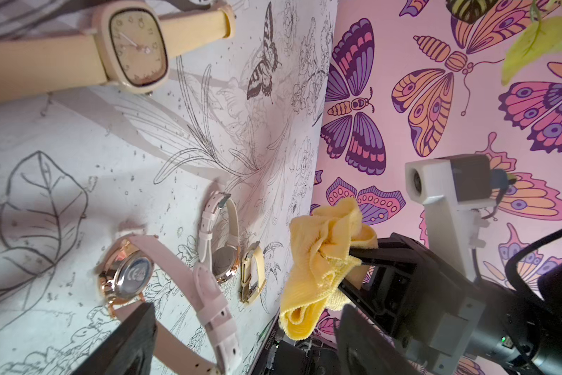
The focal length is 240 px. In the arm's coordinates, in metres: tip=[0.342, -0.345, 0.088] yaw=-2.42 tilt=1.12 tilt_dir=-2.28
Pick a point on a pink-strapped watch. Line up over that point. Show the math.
Pink-strapped watch: at (130, 274)
Spot straight below the gripper: (223, 306)
Offset right in the image ≈ -0.001 m
Offset up in the image ≈ -0.004 m
Image right, in the arm's axes = (cos(yaw), sin(yaw)) = (cos(-2.42), sin(-2.42)) = (-0.751, -0.661)
Image up, in the arm's axes = (-sin(yaw), cos(yaw)) = (0.661, -0.751)
Move = offset right × image right + offset up × image up = -0.001 × (-0.751, -0.661) + (-0.004) × (0.661, -0.751) = (-0.002, 0.004) m
New position = tip + move = (0.342, -0.345) + (-0.002, 0.004) = (0.340, -0.341) m
Length of the move = √((-0.002)² + 0.004²) = 0.004 m
Lined up already (within 0.02 m)? 0.004 < 0.02, so yes
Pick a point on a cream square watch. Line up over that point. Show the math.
Cream square watch: at (137, 45)
Spot straight below the gripper: (223, 306)
Offset right in the image ≈ 0.020 m (measured parallel to the ground, though from here the point appears left of the landing spot)
Offset up in the image ≈ 0.098 m
Image right, in the arm's axes = (cos(yaw), sin(yaw)) = (cos(-2.42), sin(-2.42)) = (-0.751, -0.661)
Image up, in the arm's axes = (-sin(yaw), cos(yaw)) = (0.661, -0.751)
Move = offset right × image right + offset up × image up = 0.020 × (-0.751, -0.661) + 0.098 × (0.661, -0.751) = (0.050, -0.087) m
New position = tip + move = (0.342, -0.345) + (0.050, -0.087) = (0.392, -0.432) m
Length of the move = √(0.050² + (-0.087)²) = 0.100 m
Lined up already (within 0.02 m)? 0.100 ≥ 0.02, so no
